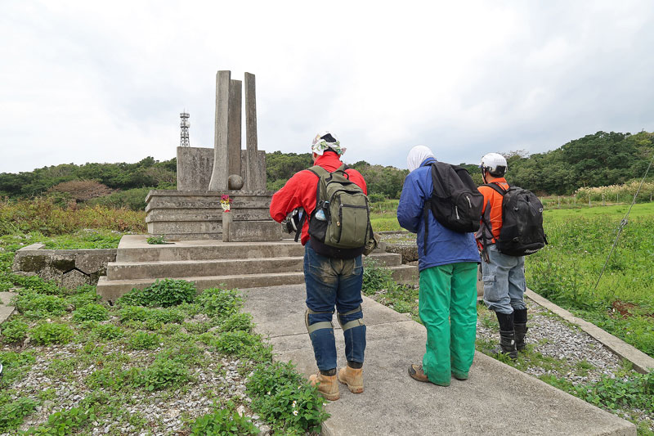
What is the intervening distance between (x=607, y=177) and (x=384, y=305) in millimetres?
35709

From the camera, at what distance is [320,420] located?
7.27 ft

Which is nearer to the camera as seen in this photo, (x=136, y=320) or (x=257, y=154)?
(x=136, y=320)

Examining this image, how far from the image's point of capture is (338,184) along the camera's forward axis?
2.46 metres

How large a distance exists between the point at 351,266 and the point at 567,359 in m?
2.79

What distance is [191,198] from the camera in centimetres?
802

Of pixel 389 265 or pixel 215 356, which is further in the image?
pixel 389 265

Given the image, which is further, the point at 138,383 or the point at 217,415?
the point at 138,383

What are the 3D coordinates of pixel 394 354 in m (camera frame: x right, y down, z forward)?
(0.58, 1.17, 3.26)

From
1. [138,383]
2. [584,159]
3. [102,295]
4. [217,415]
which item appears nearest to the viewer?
[217,415]

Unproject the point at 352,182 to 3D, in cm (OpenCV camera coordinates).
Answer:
(17, -24, 256)

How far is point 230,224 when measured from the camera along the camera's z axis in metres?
7.47

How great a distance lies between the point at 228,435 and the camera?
2.16m

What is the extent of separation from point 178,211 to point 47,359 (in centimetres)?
489

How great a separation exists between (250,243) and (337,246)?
16.5 ft

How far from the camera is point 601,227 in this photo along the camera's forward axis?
11.6 meters

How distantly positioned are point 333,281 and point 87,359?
229 centimetres

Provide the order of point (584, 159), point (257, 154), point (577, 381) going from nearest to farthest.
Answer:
point (577, 381) < point (257, 154) < point (584, 159)

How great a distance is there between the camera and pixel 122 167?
36188 millimetres

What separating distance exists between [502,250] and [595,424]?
1501mm

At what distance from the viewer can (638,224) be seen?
447 inches

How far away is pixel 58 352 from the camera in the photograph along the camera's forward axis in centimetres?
340

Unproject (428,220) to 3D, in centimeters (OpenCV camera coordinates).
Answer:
(74, 2, 275)
